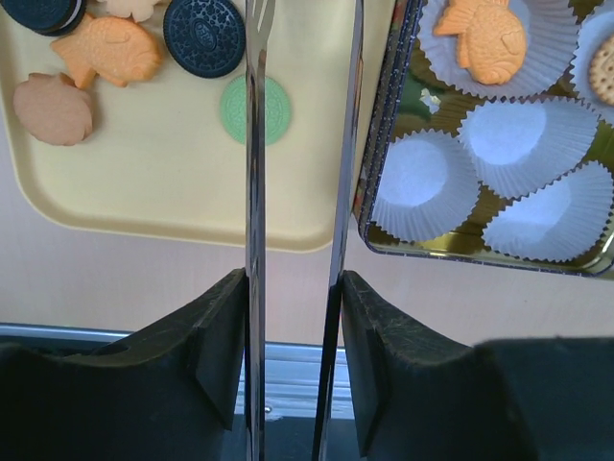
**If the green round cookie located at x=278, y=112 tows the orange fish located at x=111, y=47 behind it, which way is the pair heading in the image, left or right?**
right

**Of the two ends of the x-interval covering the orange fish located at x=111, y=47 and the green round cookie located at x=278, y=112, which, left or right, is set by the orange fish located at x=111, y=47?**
left

